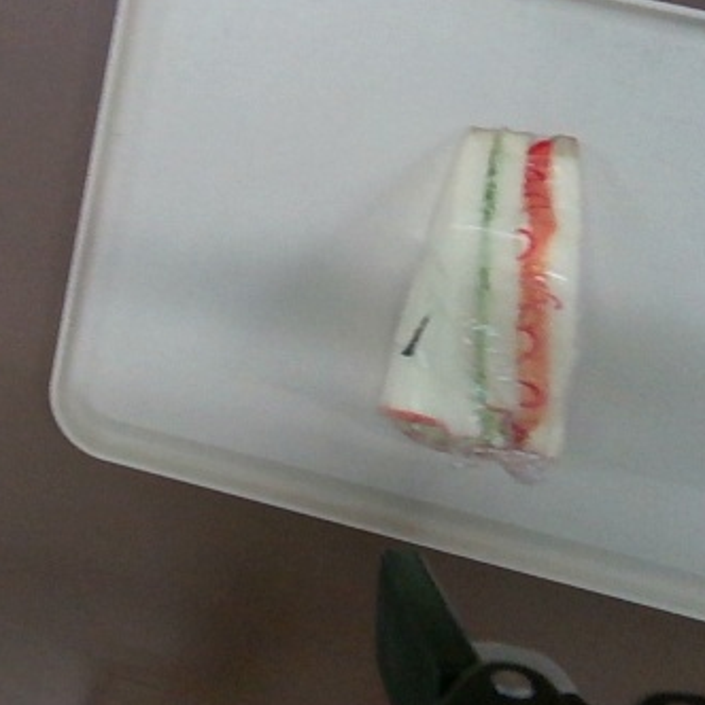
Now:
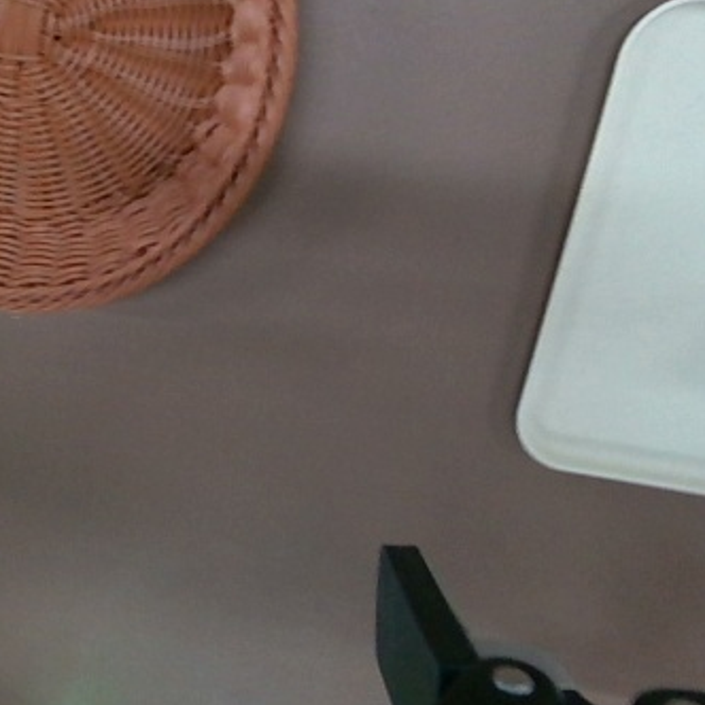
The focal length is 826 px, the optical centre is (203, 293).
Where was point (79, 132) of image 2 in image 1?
out of view
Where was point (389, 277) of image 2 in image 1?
out of view
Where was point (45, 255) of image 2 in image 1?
out of view
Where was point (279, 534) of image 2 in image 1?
out of view
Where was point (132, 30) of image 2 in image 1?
out of view
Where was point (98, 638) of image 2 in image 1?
out of view
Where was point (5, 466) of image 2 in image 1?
out of view
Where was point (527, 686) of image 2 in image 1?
on the gripper
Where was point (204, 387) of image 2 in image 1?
out of view
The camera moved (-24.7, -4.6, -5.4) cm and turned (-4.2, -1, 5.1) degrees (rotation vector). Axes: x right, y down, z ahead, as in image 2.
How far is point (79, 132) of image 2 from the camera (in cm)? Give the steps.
In image 1: out of view, so can't triangulate
Depth ≈ 45.5 cm
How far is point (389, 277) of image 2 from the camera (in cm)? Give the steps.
In image 1: out of view, so can't triangulate
Depth ≈ 47.1 cm
